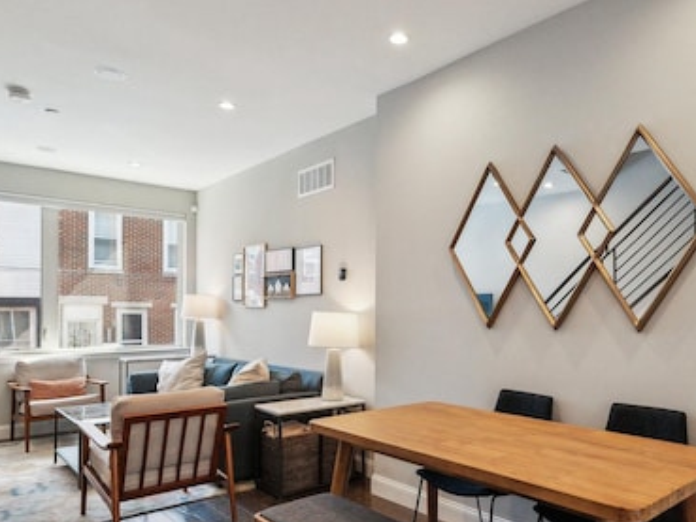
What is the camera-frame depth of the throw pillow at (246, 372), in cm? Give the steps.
Edge pixels: (227, 383), (269, 376)
Real size across the view ≈ 35.3 cm
Size in pixels = sqrt((269 - 227)^2 + (383 - 376)^2) = 43 px
Focal length ≈ 530 px
Depth = focal length * real size / size in pixels = 530 * 35.3 / 43 = 435.1 cm
